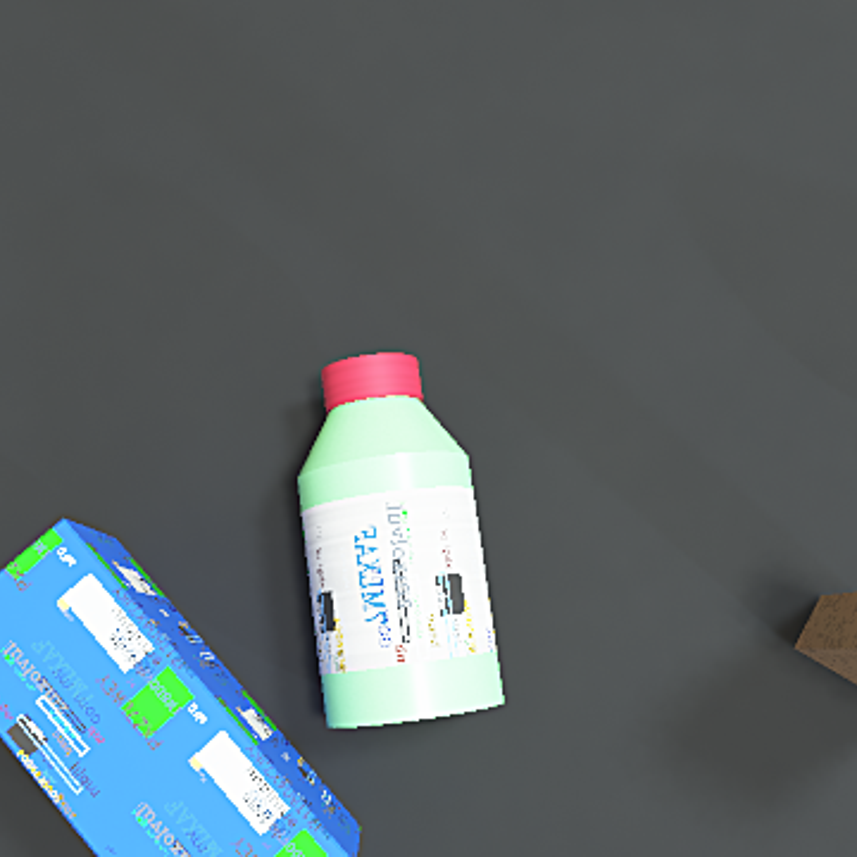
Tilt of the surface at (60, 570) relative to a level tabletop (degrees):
0 degrees
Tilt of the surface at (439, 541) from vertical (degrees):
61 degrees
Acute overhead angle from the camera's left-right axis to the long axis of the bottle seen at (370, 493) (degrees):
82 degrees
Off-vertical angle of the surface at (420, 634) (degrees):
82 degrees
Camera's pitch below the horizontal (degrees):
79 degrees
